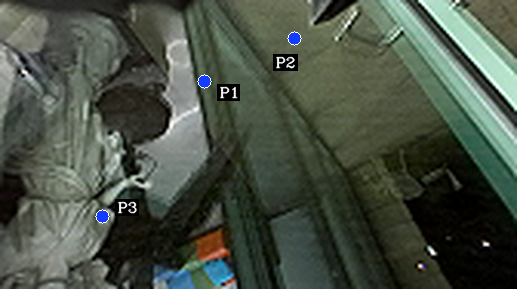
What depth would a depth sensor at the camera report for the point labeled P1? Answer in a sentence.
The z-distance from the camera to the point labeled P1 is 99.9cm.
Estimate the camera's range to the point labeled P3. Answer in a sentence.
From where the picture was taken, the point labeled P3 is about 106.1cm away.
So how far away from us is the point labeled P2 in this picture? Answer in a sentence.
From the look of it, the point labeled P2 is 186.3cm from the camera.
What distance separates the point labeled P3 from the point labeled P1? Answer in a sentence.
The straight-line distance between the point labeled P3 and the point labeled P1 is 64.7cm.
